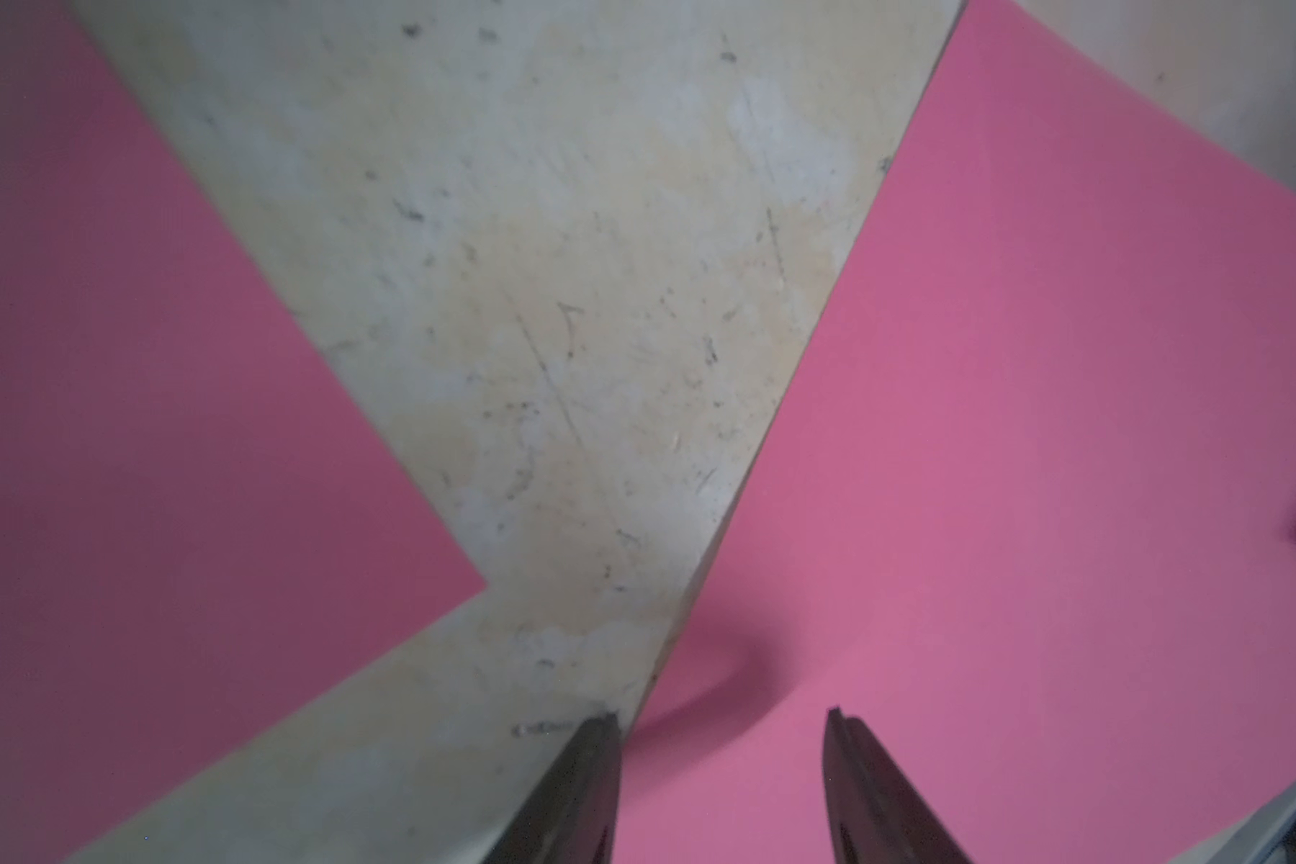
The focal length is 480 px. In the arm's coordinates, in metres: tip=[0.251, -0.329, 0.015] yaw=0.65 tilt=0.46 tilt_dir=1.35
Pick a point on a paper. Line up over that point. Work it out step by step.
Paper: at (1082, 403)
Where the gripper would land: (696, 710)
Offset right in the image ≈ 0.100 m
Offset up in the image ≈ 0.056 m
Image right, in the arm's axes = (cos(yaw), sin(yaw)) = (cos(0.65), sin(0.65)) = (0.796, 0.605)
Image up, in the arm's axes = (-sin(yaw), cos(yaw)) = (-0.605, 0.796)
Move = offset right × image right + offset up × image up = 0.100 × (0.796, 0.605) + 0.056 × (-0.605, 0.796) = (0.046, 0.105) m
New position = tip + move = (0.251, -0.329) + (0.046, 0.105) = (0.297, -0.224) m
Distance to move = √(0.046² + 0.105²) = 0.115 m
Lined up before the move (within 0.02 m)? 0.115 ≥ 0.02, so no
